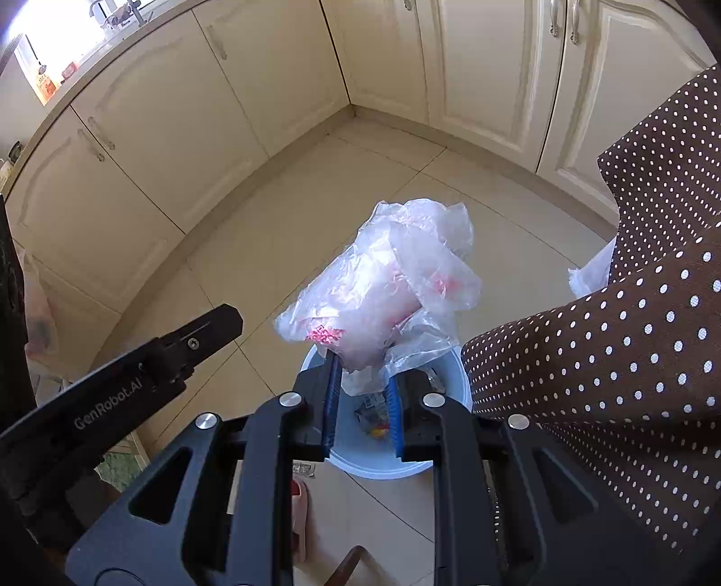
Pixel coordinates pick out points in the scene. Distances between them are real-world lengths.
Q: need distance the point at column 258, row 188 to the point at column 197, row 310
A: about 519 mm
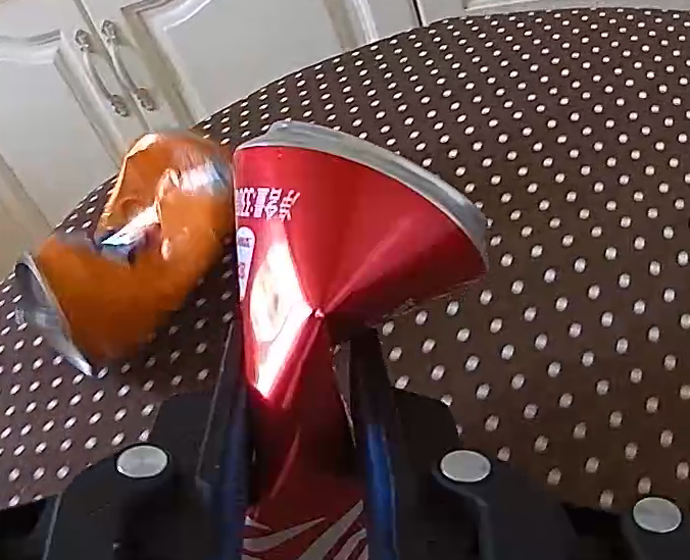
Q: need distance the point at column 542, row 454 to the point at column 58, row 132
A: about 894 mm
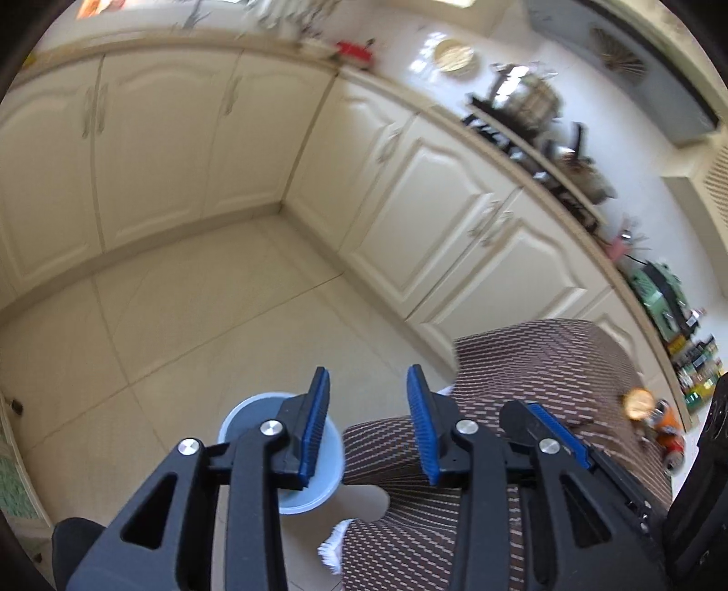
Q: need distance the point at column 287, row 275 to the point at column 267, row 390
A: about 496 mm
